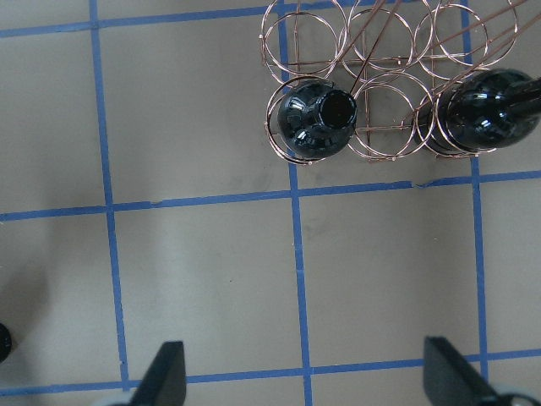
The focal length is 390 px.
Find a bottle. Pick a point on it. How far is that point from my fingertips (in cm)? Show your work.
Where the fingertips would meet: pixel (301, 344), depth ≈ 16.0 cm
Bottle: pixel (316, 112), depth ≈ 26.4 cm
Forward = object depth − fingertip depth = 26.4 − 16.0 = 10.4 cm
Right of the fingertips ≈ 1.8 cm
Down from the fingertips ≈ -11.9 cm
Total distance = √(forward² + right² + down²) = √(10.4² + 1.8² + (-11.9)²) = 15.9 cm
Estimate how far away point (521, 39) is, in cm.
50.7
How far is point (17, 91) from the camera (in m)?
0.513
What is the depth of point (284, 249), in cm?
52.2
